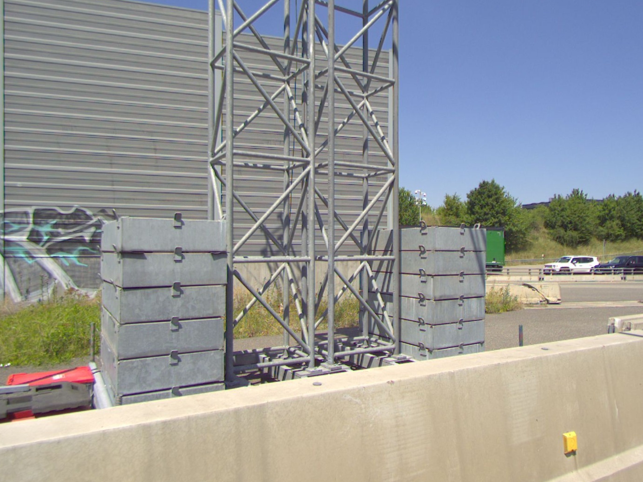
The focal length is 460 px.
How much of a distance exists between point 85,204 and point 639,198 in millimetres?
88254

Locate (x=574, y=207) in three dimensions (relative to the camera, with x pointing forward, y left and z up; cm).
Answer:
(6828, -3785, 475)

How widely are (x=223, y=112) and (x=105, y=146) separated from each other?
6.27m

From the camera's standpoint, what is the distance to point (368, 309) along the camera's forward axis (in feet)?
17.6

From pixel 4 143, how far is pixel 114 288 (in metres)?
7.43

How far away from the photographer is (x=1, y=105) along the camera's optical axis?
28.3ft

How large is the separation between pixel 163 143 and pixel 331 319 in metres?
4.85

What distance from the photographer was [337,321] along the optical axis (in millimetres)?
8536

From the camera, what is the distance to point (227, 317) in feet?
24.3

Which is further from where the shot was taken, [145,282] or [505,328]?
[505,328]

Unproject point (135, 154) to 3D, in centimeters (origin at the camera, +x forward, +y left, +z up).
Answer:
(924, 373, 168)

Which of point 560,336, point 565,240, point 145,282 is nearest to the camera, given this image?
point 145,282

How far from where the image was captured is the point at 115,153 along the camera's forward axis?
9.17 m

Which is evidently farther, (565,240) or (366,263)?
(565,240)

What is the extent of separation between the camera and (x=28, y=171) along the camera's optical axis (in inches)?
346

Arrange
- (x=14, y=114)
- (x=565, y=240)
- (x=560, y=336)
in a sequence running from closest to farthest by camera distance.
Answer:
1. (x=560, y=336)
2. (x=14, y=114)
3. (x=565, y=240)

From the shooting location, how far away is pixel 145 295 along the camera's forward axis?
10.6 feet

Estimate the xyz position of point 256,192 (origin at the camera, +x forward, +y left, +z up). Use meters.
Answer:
(9.88, 1.39, 1.00)

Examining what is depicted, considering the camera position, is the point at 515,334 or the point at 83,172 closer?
the point at 515,334

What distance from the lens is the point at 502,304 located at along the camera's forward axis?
10.8m

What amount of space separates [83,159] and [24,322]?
3411 mm

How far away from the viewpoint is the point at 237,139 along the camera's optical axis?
978 centimetres

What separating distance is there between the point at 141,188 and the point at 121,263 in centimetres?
669
